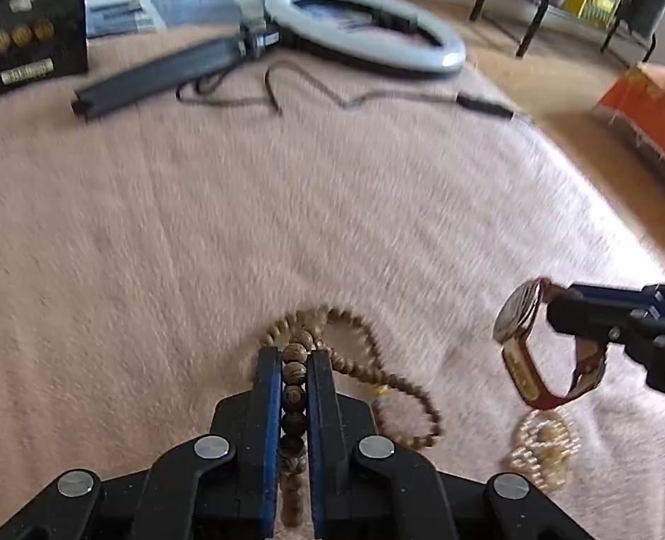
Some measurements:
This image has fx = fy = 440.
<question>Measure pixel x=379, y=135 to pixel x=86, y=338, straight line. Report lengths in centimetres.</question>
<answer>27.0 centimetres</answer>
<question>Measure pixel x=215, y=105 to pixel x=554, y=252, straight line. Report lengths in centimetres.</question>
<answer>29.8 centimetres</answer>
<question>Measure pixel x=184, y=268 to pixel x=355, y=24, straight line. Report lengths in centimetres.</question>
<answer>42.3 centimetres</answer>
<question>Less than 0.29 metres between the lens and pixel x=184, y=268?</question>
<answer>yep</answer>
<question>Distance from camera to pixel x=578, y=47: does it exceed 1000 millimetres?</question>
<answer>yep</answer>
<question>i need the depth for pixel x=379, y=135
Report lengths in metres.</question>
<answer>0.351 metres</answer>
